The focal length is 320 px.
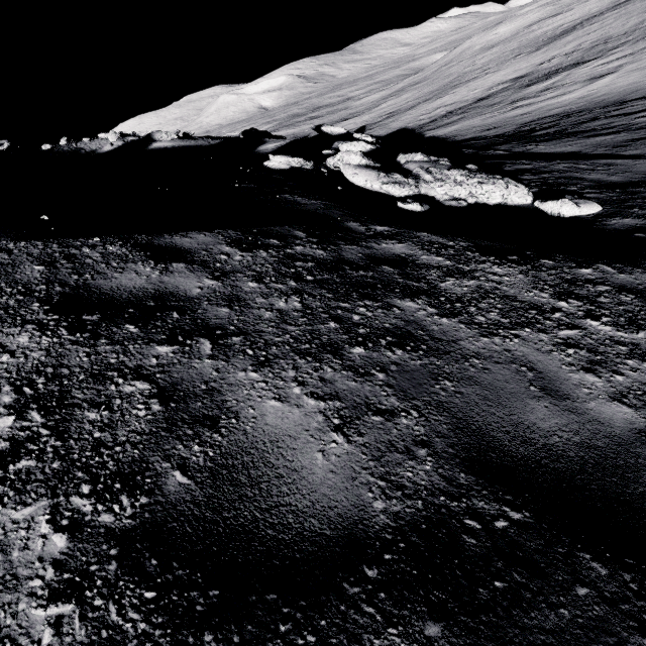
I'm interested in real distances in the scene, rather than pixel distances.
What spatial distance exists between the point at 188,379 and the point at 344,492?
121cm

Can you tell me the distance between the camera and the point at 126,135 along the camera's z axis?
941 inches

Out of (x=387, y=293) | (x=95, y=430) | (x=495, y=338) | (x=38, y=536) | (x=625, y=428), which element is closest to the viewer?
(x=38, y=536)

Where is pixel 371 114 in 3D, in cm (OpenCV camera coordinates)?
(796, -3388, 5250)

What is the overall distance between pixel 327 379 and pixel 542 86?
33.7 meters

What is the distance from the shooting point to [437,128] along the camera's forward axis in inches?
1080

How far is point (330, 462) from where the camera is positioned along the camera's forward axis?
1752 mm

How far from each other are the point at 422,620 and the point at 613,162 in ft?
36.8

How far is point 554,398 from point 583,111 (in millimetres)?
21440

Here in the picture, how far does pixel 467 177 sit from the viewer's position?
6.74m

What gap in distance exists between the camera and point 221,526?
58.4 inches

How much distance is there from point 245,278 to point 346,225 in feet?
6.44

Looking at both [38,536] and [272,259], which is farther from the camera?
[272,259]

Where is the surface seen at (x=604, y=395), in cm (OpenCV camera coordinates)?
(197, 50, 226)

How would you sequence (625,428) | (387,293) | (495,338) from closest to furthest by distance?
(625,428), (495,338), (387,293)

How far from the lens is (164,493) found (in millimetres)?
1576

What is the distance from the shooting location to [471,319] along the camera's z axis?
2.91 m

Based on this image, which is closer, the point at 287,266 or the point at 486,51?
the point at 287,266

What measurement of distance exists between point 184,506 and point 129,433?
1.82 ft

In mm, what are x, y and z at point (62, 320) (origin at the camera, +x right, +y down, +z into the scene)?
(-2002, -19, 2479)

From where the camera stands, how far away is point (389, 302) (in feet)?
9.97

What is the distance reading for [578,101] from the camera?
730 inches

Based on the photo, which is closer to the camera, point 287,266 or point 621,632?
point 621,632
